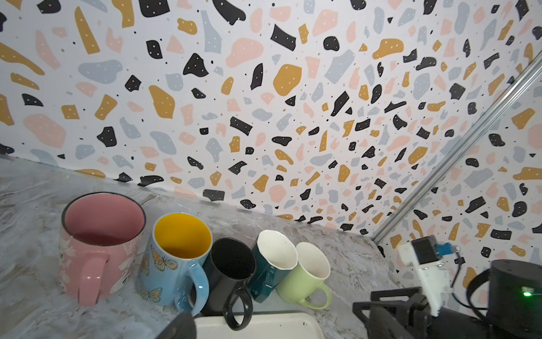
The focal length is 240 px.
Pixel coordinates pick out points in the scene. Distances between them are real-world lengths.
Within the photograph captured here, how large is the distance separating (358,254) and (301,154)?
37.8 cm

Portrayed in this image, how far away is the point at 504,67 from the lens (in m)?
0.639

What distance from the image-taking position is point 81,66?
16.72 inches

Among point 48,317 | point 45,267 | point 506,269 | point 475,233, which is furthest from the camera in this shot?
point 475,233

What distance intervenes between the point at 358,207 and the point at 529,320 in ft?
1.990

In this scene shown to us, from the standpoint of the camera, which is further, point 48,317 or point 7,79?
point 7,79

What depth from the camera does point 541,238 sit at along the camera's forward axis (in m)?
0.555

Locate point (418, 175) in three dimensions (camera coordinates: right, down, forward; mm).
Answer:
(513, 21, 794)

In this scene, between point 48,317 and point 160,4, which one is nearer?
point 48,317

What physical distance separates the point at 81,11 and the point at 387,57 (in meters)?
0.572

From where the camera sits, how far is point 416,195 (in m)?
0.821

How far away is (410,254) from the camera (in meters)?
0.306

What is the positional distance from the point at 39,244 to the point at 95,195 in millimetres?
134

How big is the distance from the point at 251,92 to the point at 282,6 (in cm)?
15.3

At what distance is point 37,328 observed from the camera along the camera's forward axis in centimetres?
28.4

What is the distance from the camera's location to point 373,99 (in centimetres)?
59.7

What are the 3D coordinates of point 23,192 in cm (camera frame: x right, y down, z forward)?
(-40.6, 3.7, 40.9)

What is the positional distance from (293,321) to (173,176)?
1.324ft

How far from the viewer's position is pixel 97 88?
447 mm

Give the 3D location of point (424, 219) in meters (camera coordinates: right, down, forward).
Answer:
(0.544, 0.167, 0.794)

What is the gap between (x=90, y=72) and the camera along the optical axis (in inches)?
16.98

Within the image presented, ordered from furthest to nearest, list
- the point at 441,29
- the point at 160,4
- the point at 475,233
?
the point at 475,233
the point at 441,29
the point at 160,4

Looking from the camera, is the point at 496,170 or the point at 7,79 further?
the point at 496,170
